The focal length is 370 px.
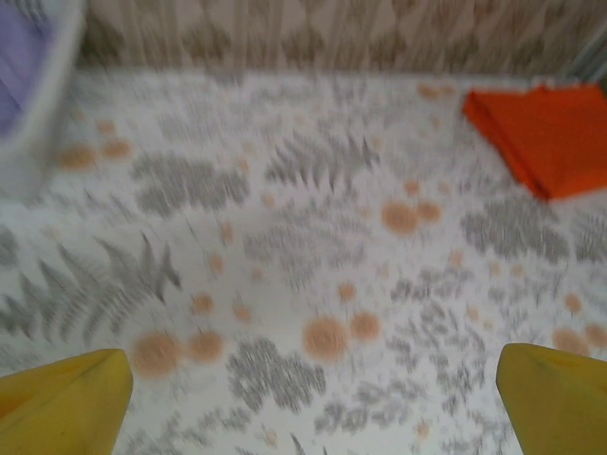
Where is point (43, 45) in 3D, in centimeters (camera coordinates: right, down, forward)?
(-27.0, -18.6, 37.4)

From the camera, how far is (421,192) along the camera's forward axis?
46.0 centimetres

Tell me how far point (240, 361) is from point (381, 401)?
12.6 centimetres

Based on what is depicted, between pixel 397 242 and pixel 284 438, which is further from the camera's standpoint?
pixel 397 242

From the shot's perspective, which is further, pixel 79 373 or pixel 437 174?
pixel 437 174

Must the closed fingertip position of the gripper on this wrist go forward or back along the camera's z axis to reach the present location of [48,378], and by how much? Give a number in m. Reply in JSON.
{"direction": "back", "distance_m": 0.020}

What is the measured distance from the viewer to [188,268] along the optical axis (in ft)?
1.16

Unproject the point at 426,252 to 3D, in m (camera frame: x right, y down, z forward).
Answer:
(0.133, 0.027, 0.412)

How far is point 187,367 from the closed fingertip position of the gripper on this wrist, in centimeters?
24.8

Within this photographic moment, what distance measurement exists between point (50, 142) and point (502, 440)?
512mm

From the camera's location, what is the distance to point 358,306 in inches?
14.26

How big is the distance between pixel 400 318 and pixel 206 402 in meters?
0.19

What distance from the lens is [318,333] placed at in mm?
341

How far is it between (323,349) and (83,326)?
0.21 metres

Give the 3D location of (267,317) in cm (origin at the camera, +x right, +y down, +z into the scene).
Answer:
(-3.6, 8.2, 34.1)

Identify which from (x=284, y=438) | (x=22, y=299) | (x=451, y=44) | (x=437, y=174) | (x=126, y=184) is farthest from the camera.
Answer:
(x=451, y=44)

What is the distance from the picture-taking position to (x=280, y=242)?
1.270ft

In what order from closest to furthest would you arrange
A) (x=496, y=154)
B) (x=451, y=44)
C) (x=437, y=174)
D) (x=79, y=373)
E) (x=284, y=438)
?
(x=79, y=373)
(x=284, y=438)
(x=437, y=174)
(x=496, y=154)
(x=451, y=44)

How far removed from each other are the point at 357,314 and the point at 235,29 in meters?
0.42

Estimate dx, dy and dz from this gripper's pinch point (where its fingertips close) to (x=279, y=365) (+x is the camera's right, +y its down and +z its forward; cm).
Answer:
(-2.6, 8.4, 22.5)

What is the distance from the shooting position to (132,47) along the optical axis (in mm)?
498

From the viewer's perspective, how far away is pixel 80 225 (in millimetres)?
358

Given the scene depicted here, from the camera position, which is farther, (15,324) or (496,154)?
(496,154)

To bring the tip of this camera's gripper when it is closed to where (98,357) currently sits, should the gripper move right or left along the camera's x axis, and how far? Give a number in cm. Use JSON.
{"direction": "left", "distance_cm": 4.9}

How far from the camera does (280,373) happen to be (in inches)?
12.42

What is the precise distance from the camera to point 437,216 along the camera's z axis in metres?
0.44

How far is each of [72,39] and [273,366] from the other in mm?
360
